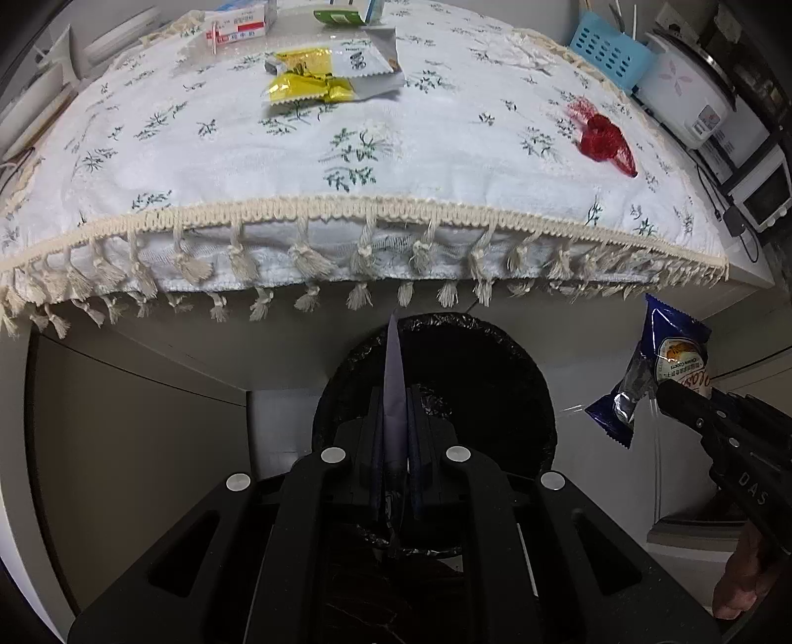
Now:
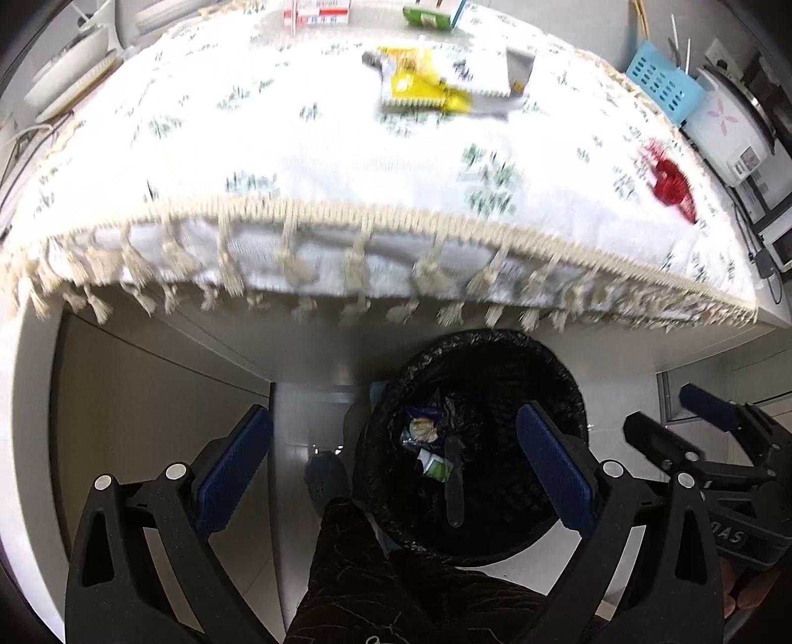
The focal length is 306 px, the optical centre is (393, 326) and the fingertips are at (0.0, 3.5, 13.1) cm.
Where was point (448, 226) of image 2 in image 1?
[307, 207]
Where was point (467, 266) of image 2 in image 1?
[339, 243]
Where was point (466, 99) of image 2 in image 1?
[348, 87]
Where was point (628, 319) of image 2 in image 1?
[569, 286]
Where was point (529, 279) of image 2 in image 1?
[414, 248]
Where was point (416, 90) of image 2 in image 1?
[293, 89]
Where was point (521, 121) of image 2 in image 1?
[417, 97]
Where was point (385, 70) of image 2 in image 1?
[280, 75]
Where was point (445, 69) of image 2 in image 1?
[340, 63]
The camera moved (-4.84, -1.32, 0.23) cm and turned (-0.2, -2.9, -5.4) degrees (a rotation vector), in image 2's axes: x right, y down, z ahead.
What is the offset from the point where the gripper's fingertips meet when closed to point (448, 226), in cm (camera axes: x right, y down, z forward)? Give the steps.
Match in image 1: (307, 207)
Lens distortion: too large to triangulate
Depth ≈ 12.0 cm
Right of the camera ≈ 2.3 cm
Down from the camera ≈ -4.1 cm
Offset = (right, down, depth) − fingertips = (2.3, -4.1, 12.0) − (0.0, 3.5, 13.1) = (2.3, -7.6, -1.1) cm
Between the fingers? no
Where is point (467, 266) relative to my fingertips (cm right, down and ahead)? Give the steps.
Match in image 1: (339, 243)
Lens distortion: small
With the camera's turn undone = (339, 243) rotated by (0.2, 2.9, 5.4) degrees = (363, 238)
Disparity in x = 363 − 467 = -104 px
Pixels from centre = 363 − 393 = -30 px
Depth = (focal length × move right − pixels from centre × move ahead) / disparity = (306 × (-4.84) − (-30) × 0.23) / (-104) = (-1481.04 − (-6.9)) / (-104) = -1474.14 / (-104) = 14.2 cm
Right of the camera = (x − centre x) × depth / focal length = (467 − 393) × 14.2 / 306 = 3.4 cm
Down from the camera = (y − centre y) × depth / focal length = (266 − 326) × 14.2 / 306 = -2.8 cm
Offset = (right, down, depth) − fingertips = (3.4, -2.8, 14.2) − (0.0, 3.5, 13.1) = (3.4, -6.3, 1.1) cm
Between the fingers? no
